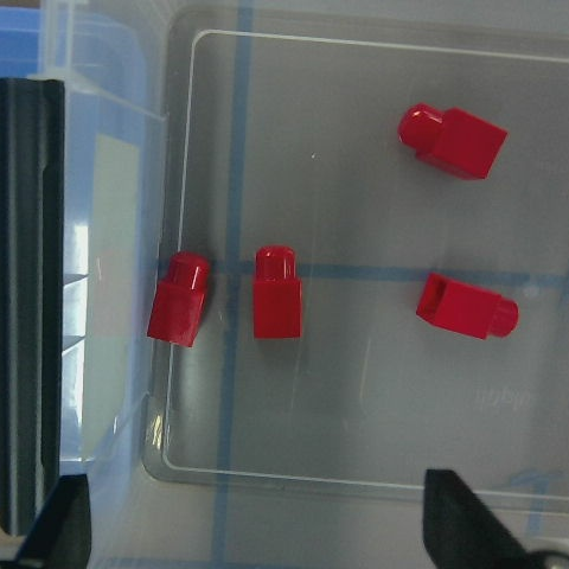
### How far ahead along the tool axis is the red block @ (x=459, y=142) from the TCP?
Roughly 18.7 centimetres.

### What is the lateral distance, with direction, from the gripper tips to the red block @ (x=459, y=142)?
13.6 centimetres right.

### wrist view, fingers at the red block @ (x=459, y=142), up or down?
Up.

